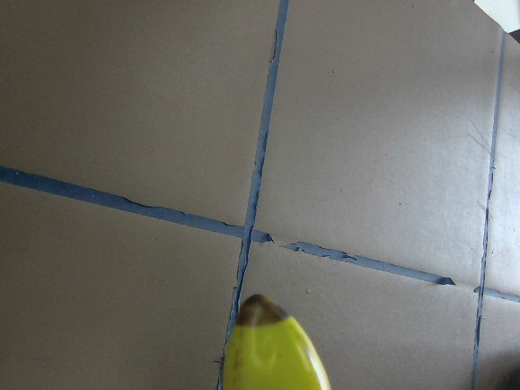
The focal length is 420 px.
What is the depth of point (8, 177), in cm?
27.0
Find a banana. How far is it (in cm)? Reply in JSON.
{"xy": [276, 382], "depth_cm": 13.4}
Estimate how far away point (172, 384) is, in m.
0.327
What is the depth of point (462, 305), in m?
0.548
